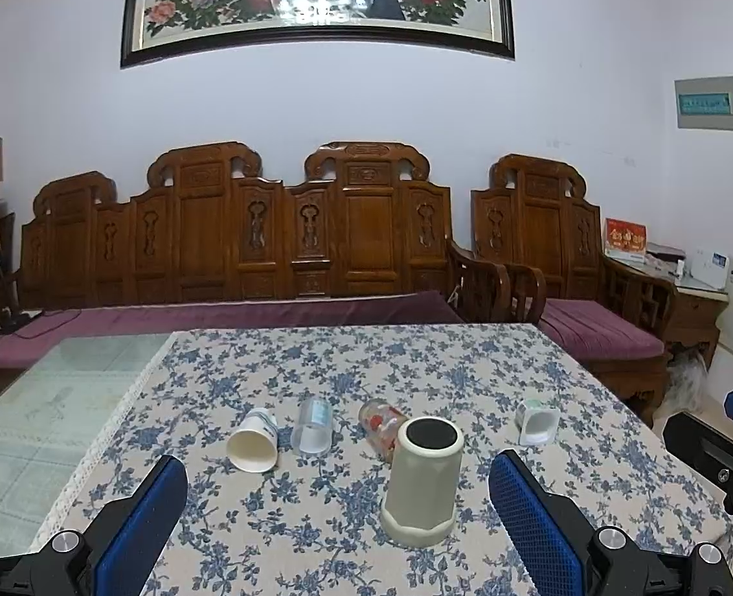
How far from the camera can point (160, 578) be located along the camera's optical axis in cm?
30.5

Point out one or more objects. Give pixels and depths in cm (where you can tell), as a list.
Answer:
- clear plastic cup [313,425]
- table [313,593]: 31.7 cm
- red-patterned glass [380,427]
- small white cup [536,423]: 56.0 cm
- tall pale green cup [422,482]: 35.9 cm
- white paper cup [254,442]: 48.8 cm

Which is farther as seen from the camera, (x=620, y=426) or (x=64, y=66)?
(x=64, y=66)

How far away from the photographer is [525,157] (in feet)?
5.458

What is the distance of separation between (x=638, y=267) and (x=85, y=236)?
2593 mm

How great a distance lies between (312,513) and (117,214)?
5.474 feet

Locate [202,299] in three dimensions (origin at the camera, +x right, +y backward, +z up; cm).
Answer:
(-69.8, -160.1, 0.5)

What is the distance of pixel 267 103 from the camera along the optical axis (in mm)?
1538

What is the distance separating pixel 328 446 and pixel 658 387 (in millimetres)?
1431

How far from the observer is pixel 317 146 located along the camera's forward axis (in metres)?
1.613

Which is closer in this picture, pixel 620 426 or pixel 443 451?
pixel 443 451

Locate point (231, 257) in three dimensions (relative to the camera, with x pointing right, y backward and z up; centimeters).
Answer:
(-56.2, -160.2, 17.9)

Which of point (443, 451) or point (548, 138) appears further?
point (548, 138)

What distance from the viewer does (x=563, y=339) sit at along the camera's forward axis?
3.914 feet

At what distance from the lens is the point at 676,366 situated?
1.421 meters

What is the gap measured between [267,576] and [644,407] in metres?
1.572

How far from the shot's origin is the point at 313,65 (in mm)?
1513

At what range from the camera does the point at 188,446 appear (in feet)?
1.755
